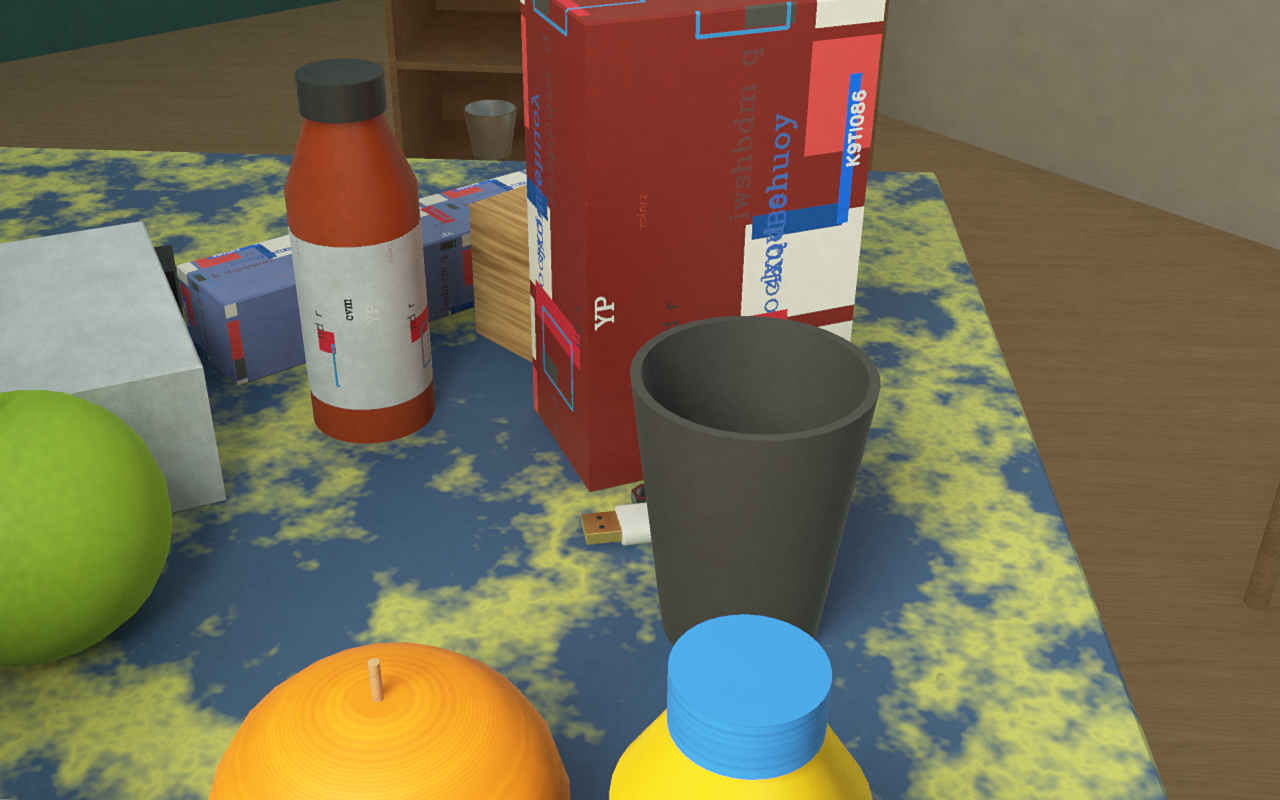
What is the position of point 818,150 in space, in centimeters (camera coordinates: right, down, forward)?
(5.9, -8.3, 45.4)

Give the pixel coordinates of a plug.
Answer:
[618,525]

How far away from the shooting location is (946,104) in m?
3.009

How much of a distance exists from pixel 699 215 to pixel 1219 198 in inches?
95.35

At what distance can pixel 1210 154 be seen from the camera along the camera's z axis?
2.576 metres

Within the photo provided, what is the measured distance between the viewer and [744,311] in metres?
0.474

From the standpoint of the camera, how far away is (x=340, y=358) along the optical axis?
0.495 metres

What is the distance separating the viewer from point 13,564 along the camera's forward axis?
365 millimetres

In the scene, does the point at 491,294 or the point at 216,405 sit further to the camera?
the point at 491,294

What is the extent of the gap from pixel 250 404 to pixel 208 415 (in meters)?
0.076

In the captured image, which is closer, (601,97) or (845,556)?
(601,97)

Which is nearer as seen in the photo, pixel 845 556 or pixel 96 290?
pixel 845 556

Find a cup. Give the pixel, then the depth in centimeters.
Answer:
(743, 488), 36.4 centimeters

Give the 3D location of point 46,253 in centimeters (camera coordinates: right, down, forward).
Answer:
(-22.8, -5.6, 52.5)

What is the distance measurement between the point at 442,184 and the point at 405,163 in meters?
0.257

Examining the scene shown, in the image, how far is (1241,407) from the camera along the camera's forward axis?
6.709ft

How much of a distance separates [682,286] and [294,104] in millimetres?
2905

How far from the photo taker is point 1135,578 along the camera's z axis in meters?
1.689

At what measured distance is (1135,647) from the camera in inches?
62.18
